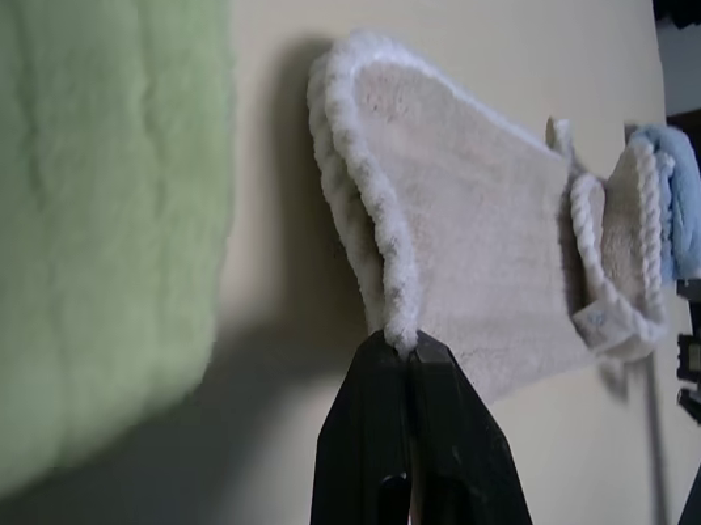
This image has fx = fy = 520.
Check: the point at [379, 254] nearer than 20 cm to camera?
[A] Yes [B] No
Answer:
A
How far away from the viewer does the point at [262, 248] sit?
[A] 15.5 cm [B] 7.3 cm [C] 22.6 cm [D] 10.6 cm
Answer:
A
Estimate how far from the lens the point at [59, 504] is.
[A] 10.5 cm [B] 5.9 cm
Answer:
A
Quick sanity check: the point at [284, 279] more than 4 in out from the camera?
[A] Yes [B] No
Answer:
A
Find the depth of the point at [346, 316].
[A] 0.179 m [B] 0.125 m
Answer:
A
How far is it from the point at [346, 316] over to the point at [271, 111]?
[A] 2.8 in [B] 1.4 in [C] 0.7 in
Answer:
A
